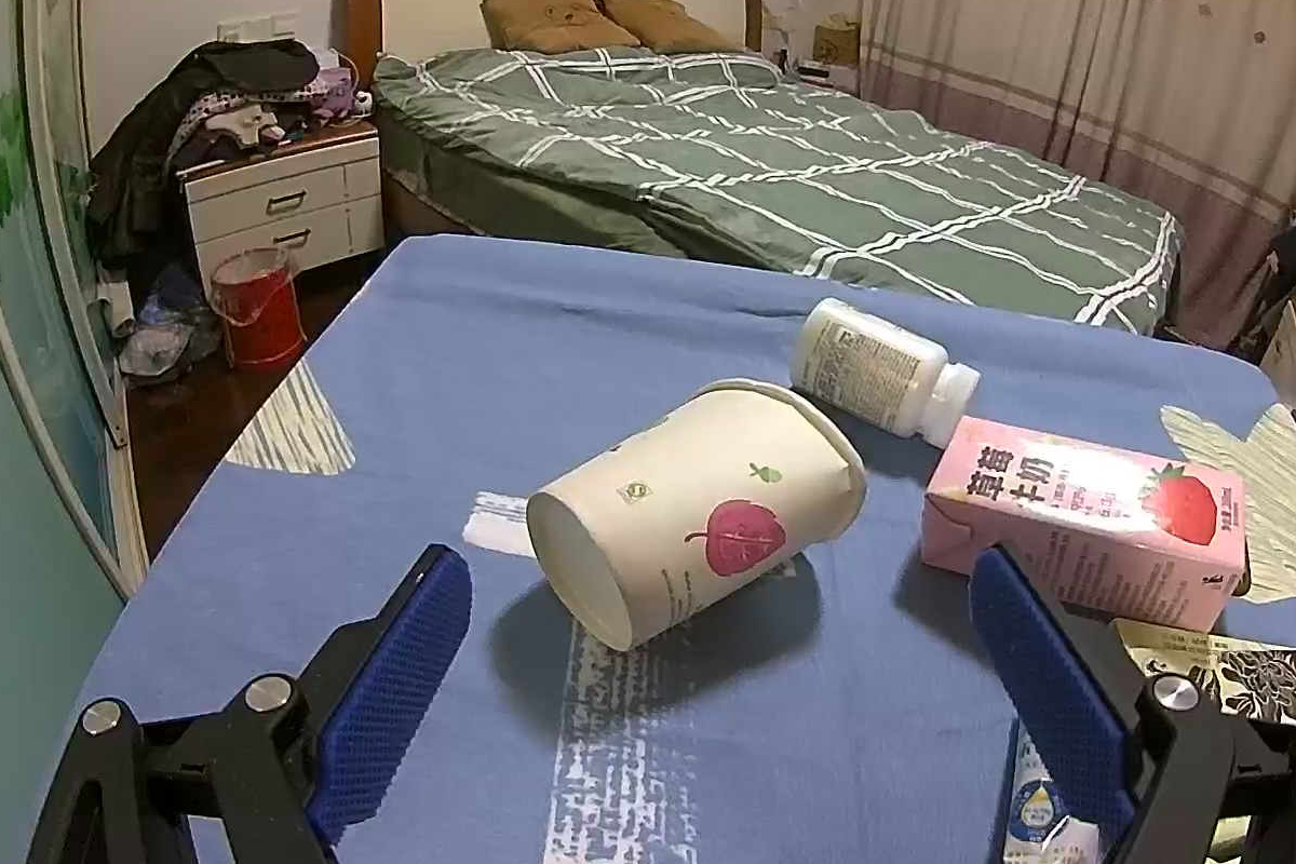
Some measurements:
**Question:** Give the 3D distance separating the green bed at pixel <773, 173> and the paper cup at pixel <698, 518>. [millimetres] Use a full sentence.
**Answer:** Measured point to point, the green bed at pixel <773, 173> and the paper cup at pixel <698, 518> are 1234mm apart.

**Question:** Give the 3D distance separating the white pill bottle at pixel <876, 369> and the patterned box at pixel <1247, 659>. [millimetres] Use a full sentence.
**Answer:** Measured point to point, the white pill bottle at pixel <876, 369> and the patterned box at pixel <1247, 659> are 207mm apart.

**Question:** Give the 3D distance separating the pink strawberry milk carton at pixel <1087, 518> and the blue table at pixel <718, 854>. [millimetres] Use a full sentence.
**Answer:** Measured point to point, the pink strawberry milk carton at pixel <1087, 518> and the blue table at pixel <718, 854> are 159mm apart.

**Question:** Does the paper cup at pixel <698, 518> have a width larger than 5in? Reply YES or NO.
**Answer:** NO

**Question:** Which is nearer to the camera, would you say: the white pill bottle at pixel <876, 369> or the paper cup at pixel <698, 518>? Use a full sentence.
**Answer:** Measured from the camera, the closer of the white pill bottle at pixel <876, 369> and the paper cup at pixel <698, 518> is the paper cup.

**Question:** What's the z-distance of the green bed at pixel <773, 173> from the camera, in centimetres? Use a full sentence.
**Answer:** The green bed at pixel <773, 173> lies at roughly 132.2cm from the camera.

